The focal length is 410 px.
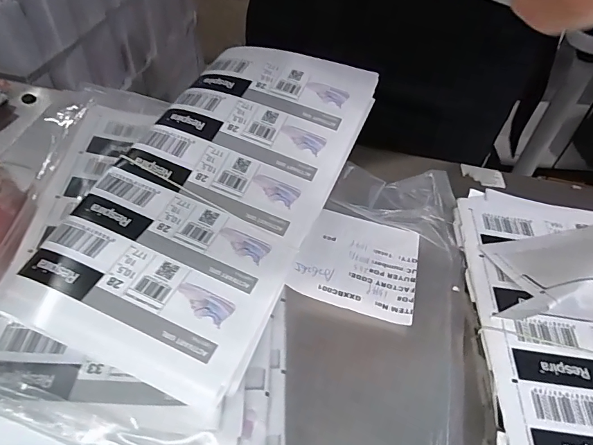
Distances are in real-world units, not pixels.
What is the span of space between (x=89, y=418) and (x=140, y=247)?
0.088m

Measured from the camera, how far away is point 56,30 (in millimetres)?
844

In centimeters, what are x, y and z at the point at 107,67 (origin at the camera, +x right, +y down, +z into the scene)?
(-46.3, -37.9, 101.1)

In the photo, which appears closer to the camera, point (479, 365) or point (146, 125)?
point (479, 365)

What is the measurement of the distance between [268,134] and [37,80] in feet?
2.528

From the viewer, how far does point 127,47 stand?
1.058 m

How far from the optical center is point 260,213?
0.254m

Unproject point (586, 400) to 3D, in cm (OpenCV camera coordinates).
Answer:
(15.9, 9.8, 22.9)

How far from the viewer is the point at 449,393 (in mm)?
235

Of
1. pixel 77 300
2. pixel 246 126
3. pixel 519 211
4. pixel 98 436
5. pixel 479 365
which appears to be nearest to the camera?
pixel 98 436

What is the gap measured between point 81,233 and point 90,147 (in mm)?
101

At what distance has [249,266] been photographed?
23.4 centimetres

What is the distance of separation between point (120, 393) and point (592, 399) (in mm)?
250

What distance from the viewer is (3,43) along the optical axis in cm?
73.7

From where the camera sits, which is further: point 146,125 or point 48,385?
point 146,125

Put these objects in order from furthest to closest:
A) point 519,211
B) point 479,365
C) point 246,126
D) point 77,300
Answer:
point 519,211
point 246,126
point 479,365
point 77,300

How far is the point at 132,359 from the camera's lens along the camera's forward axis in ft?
0.680

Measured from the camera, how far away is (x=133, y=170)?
0.885 feet

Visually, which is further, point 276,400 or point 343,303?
point 343,303

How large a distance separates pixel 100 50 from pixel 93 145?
0.809 metres

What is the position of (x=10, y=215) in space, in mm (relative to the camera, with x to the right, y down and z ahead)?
(-194, -5, 279)

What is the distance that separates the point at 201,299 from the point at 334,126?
146 millimetres

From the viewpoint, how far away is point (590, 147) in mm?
1029
